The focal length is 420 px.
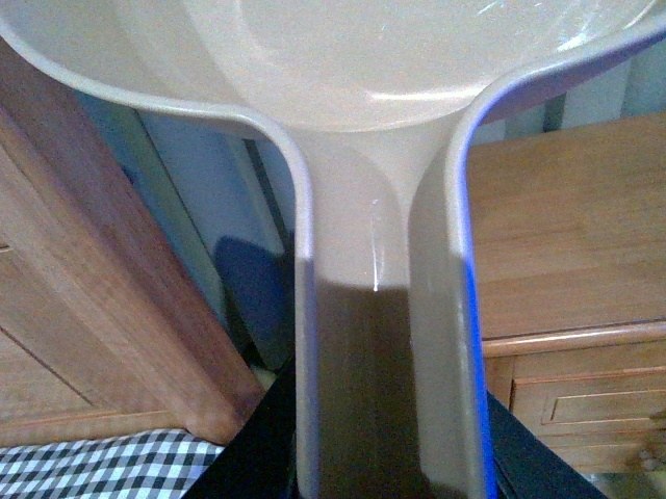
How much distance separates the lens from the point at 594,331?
398mm

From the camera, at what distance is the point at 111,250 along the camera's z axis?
26.4 cm

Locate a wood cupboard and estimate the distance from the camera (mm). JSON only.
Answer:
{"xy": [82, 311], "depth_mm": 294}

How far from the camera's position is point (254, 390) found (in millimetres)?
425

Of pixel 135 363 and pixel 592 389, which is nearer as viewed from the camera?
pixel 135 363

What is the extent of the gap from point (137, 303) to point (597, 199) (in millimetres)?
543

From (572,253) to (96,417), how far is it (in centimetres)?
54.0

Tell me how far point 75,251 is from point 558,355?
17.20 inches

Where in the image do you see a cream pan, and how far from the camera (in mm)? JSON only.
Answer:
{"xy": [416, 61], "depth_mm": 147}

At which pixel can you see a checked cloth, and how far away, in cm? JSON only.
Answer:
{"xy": [93, 468], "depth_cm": 40.8}

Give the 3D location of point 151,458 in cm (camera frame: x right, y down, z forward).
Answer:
(-17.4, 19.6, 39.6)

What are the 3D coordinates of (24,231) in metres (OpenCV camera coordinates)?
(-0.182, -0.014, 0.243)

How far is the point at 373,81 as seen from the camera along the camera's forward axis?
0.493 ft

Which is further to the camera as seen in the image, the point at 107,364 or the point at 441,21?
the point at 107,364

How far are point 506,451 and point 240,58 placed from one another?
0.516 ft

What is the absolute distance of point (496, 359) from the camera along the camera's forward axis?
422 millimetres

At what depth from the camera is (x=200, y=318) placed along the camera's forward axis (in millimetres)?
346

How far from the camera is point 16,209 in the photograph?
232 millimetres

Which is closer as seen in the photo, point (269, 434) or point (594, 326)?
point (269, 434)

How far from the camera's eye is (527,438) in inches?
2.75
